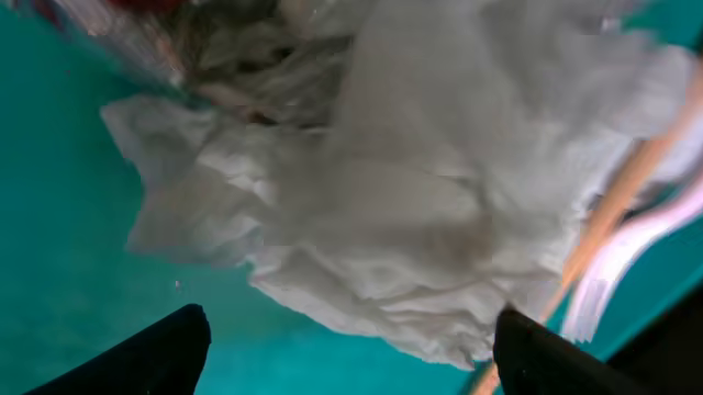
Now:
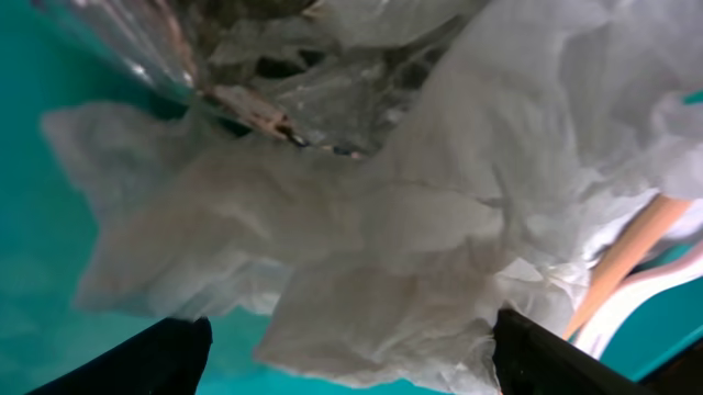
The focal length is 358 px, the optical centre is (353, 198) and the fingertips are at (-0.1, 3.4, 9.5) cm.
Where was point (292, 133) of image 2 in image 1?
[266, 118]
